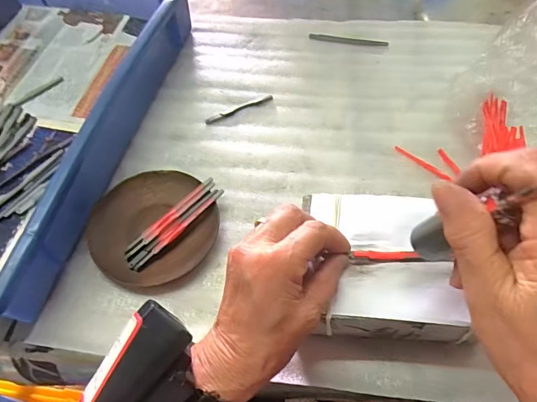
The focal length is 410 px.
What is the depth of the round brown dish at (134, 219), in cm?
37.1
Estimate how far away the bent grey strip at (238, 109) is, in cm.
45.1
